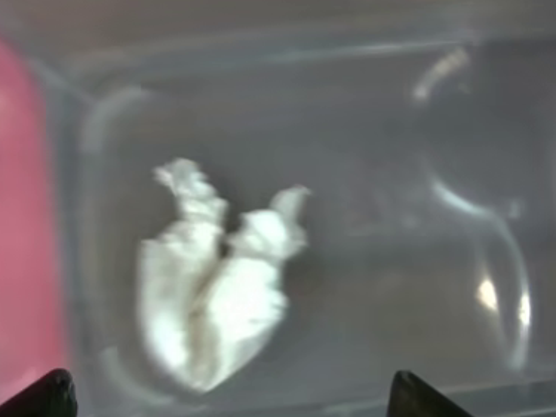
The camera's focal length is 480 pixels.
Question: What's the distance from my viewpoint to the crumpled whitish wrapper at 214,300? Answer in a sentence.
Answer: The crumpled whitish wrapper at 214,300 lies at roughly 0.208 m from the camera.

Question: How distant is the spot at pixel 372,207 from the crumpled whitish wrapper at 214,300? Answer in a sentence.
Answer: The vector from the crumpled whitish wrapper at 214,300 to the spot at pixel 372,207 has a length of 0.087 m.

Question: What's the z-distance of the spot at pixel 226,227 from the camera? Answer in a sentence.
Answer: Looking through the camera, the spot at pixel 226,227 is about 0.221 m away.

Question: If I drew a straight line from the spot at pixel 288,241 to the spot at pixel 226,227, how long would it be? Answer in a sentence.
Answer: Taking depth into account, the spot at pixel 288,241 and the spot at pixel 226,227 are 0.029 m apart.

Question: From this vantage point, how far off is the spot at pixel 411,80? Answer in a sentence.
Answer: In this image, the depth of the spot at pixel 411,80 is roughly 0.241 m.

